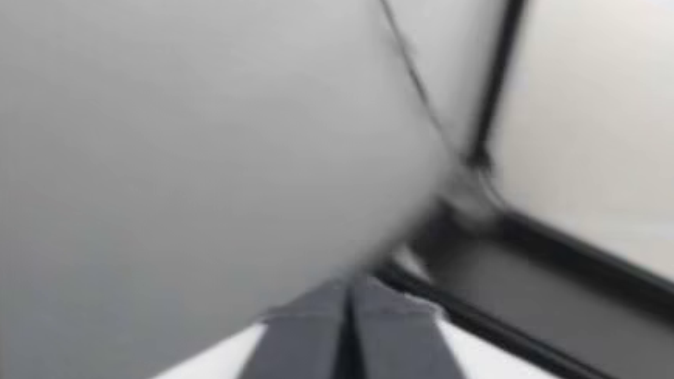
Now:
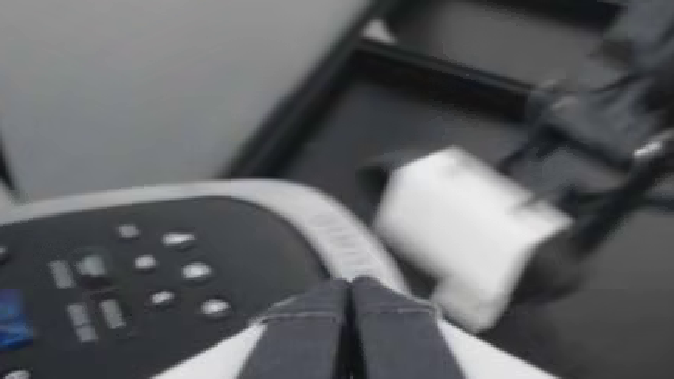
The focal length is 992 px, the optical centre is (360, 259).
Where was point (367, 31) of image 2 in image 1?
[396, 256]
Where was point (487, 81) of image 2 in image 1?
[516, 341]
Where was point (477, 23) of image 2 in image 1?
[514, 278]
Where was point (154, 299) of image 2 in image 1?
out of view
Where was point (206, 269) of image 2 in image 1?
out of view
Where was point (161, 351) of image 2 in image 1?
out of view
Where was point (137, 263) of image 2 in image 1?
out of view
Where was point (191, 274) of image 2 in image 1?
out of view
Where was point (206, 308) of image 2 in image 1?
out of view
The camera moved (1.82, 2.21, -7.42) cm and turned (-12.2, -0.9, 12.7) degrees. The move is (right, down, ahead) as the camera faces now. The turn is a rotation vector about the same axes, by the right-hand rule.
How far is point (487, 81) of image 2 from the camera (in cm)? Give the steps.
Same point in image 1: (516, 341)
Lens distortion: small
Without the rotation = (516, 341) rotated by (12.2, 0.9, -12.7) degrees = (524, 92)
Parallax in x = 524 - 487 = 37 px
Pixels from centre = 524 - 360 = 164 px
Depth = (focal length × move right - pixels from centre × move ahead) / parallax = (992 × 1.82 - 164 × (-7.42)) / 37 = (1805.44 - (-1216.88)) / 37 = 3022.32 / 37 = 81.7 cm
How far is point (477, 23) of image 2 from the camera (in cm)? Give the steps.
Same point in image 1: (514, 278)
Lens distortion: small
Without the rotation = (514, 278) rotated by (12.2, 0.9, -12.7) degrees = (510, 28)
Parallax in x = 510 - 477 = 33 px
Pixels from centre = 510 - 360 = 150 px
Depth = (focal length × move right - pixels from centre × move ahead) / parallax = (992 × 1.82 - 150 × (-7.42)) / 33 = (1805.44 - (-1113)) / 33 = 2918.44 / 33 = 88.4 cm
